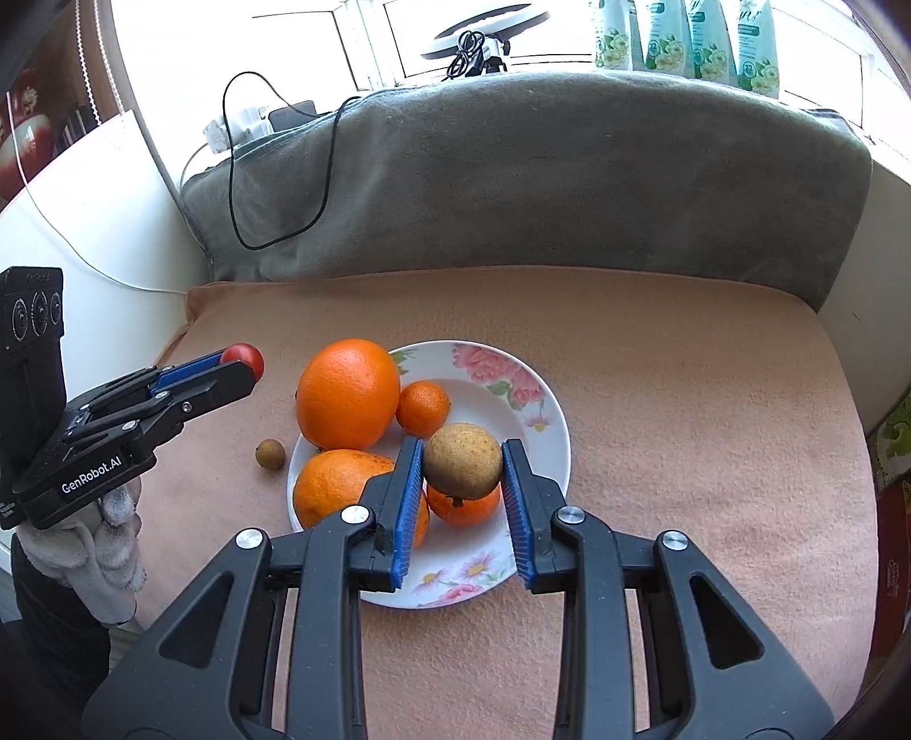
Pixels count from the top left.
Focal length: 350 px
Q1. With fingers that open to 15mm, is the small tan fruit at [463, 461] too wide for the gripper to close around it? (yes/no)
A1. yes

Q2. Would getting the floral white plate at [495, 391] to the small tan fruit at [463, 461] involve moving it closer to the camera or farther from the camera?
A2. closer

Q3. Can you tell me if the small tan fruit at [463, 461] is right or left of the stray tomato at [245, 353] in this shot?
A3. right

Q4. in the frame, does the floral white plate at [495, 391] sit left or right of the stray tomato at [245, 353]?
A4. right

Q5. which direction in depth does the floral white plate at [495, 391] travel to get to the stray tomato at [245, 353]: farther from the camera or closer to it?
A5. closer

